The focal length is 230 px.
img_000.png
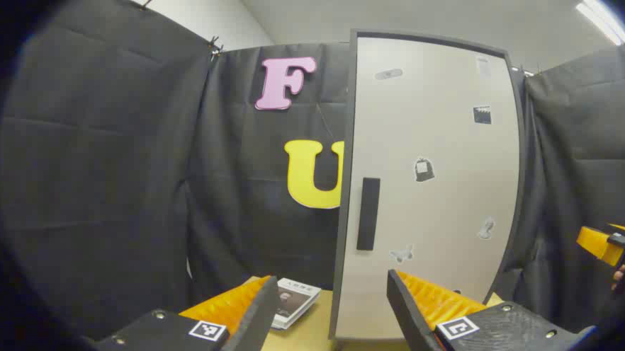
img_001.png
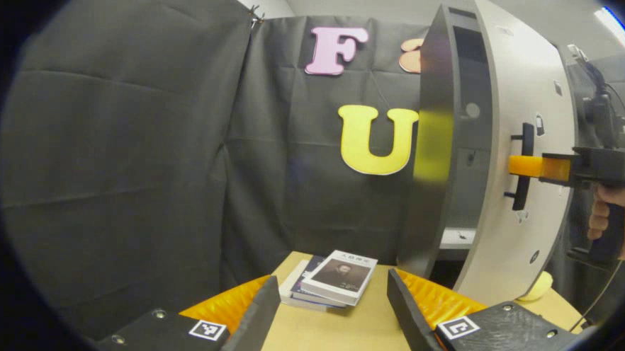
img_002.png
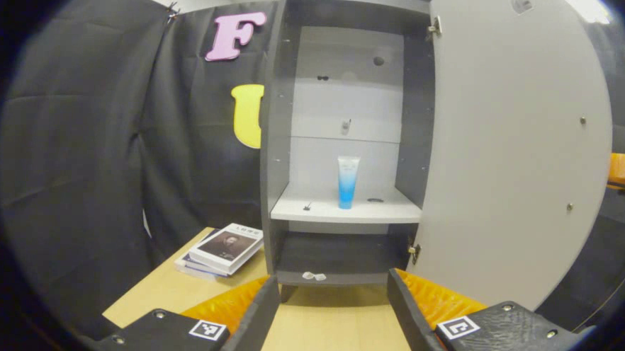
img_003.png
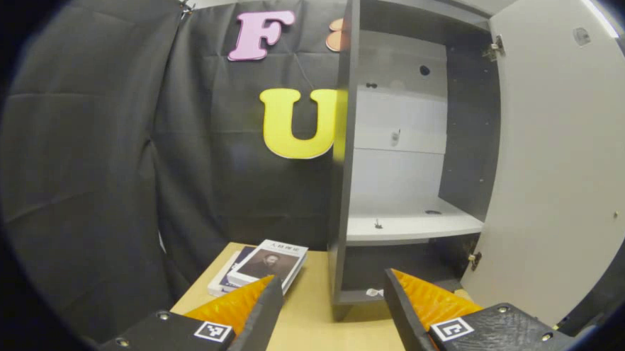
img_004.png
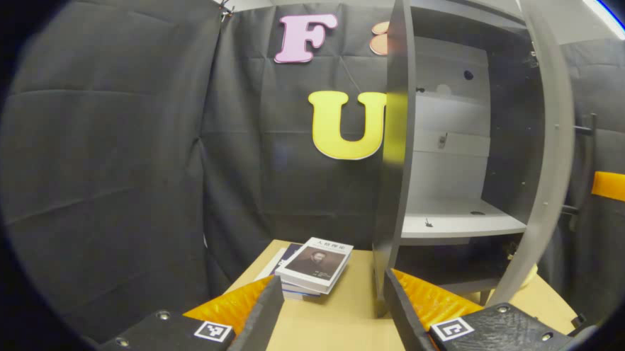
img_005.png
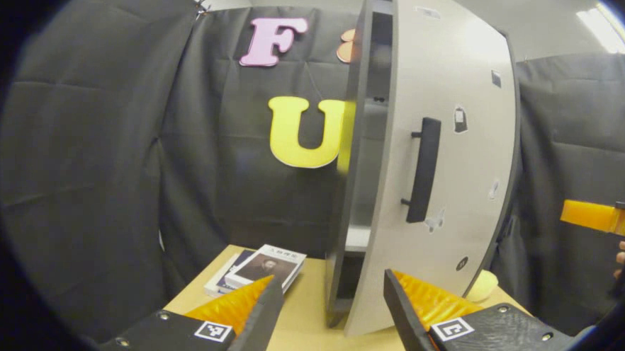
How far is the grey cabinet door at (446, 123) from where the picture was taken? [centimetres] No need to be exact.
30

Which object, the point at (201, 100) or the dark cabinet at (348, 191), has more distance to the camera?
point at (201, 100)

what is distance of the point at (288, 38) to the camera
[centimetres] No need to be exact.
94

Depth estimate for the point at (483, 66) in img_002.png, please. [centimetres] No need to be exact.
25

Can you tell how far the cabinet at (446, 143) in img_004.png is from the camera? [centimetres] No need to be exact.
66

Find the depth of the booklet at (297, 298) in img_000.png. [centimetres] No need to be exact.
71

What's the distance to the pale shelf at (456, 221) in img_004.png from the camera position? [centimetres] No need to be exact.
49

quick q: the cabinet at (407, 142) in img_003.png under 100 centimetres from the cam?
yes

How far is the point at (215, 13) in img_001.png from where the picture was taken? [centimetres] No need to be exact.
78

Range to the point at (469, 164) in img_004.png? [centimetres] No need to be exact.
66

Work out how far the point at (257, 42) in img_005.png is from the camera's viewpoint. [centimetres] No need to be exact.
94

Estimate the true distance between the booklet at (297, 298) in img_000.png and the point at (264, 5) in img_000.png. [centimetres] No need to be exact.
339

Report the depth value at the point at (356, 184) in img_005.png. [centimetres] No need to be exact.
42

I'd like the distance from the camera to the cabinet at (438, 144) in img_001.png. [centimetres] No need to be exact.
47

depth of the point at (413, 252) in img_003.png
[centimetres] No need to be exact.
70

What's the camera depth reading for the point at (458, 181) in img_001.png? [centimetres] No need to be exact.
66

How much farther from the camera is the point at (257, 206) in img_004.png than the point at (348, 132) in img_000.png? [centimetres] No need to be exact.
63

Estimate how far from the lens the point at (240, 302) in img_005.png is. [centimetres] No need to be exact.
11

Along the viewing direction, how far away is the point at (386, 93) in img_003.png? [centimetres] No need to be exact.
68

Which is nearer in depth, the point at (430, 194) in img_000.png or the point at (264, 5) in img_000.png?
point at (430, 194) in img_000.png

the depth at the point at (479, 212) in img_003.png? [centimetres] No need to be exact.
48

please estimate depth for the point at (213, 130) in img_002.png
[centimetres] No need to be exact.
99

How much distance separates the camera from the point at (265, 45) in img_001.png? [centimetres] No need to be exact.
103

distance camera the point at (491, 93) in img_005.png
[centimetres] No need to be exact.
32

